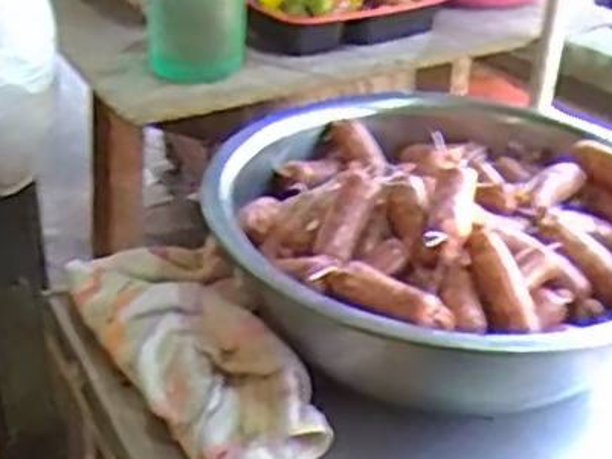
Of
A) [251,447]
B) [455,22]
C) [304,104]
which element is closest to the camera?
[251,447]

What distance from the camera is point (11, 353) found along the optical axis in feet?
4.113

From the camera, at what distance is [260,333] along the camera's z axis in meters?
0.678

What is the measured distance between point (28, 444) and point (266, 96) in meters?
0.747

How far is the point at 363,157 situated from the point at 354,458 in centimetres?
27.3

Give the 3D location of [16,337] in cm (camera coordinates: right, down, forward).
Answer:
(-39.6, 14.8, 124.1)

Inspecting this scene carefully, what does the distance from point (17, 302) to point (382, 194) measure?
0.685 metres

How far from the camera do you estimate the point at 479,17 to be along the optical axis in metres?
1.022

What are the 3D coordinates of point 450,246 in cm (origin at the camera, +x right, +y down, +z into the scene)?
(9.8, 1.1, 63.8)

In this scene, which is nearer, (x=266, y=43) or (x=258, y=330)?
(x=258, y=330)

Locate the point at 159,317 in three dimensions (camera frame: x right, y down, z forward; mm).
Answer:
(-111, 67, 695)

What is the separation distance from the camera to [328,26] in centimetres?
91.5

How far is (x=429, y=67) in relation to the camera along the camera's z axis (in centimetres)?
98.6

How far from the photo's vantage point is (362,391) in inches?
26.93

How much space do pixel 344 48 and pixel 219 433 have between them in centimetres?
46.3

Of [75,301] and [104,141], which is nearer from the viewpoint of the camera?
[75,301]

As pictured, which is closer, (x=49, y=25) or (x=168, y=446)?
(x=168, y=446)

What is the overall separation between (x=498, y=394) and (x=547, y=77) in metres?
0.440

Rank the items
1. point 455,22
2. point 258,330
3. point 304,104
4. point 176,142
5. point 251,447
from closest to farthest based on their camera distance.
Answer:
point 251,447 → point 258,330 → point 304,104 → point 455,22 → point 176,142

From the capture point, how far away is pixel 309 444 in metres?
0.626

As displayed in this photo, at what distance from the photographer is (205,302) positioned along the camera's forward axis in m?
0.698

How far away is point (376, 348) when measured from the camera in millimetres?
650

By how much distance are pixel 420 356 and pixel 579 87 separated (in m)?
0.611
